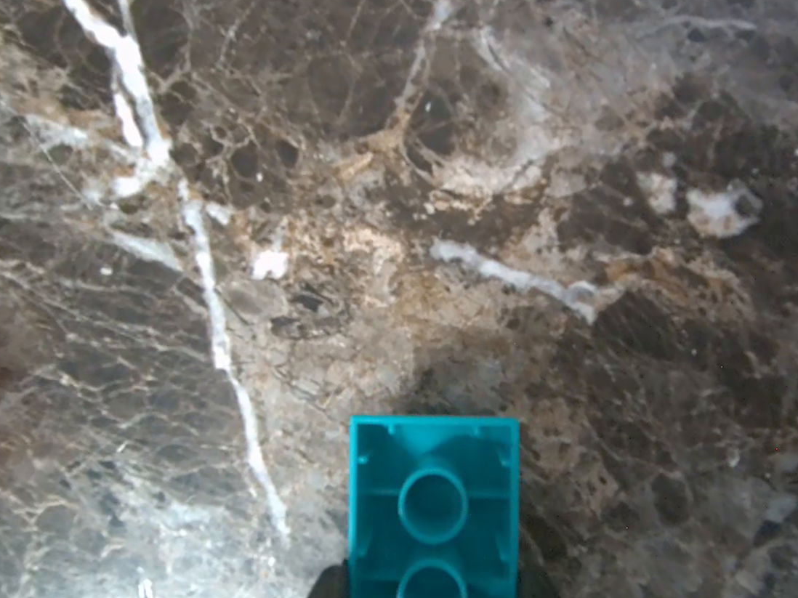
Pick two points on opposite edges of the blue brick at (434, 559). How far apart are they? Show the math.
Real span ≈ 3.1 cm
Edges: (349, 558), (517, 560)
Span in the image = √((517 - 349)² + (560 - 558)²) = 168 px
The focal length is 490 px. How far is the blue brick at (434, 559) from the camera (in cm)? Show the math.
Distance = focal length × real span / span in the image = 490 × 3.1 / 168 = 9.0 cm
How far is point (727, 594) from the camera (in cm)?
11.0
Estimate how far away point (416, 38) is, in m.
0.125
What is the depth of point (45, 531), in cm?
11.9
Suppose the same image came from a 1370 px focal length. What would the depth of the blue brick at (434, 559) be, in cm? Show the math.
Distance = focal length × real span / span in the image = 1370 × 3.1 / 168 = 25.3 cm
